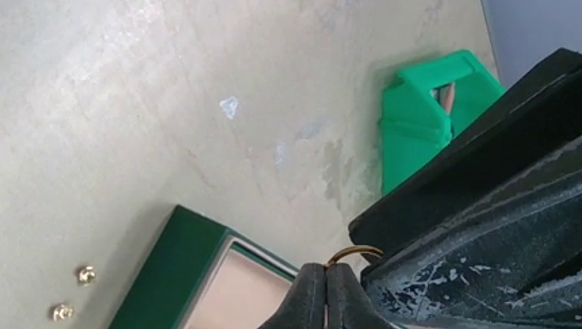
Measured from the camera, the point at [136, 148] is 0.40m away.
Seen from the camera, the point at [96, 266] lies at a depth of 0.40m.
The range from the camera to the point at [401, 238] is 0.15m.
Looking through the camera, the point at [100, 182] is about 0.39m away.
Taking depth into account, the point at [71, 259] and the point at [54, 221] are 0.03m apart.
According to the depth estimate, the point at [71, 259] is 0.39m from the camera.
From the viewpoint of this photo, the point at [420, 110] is 0.54m away.
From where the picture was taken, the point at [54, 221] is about 0.37m away.
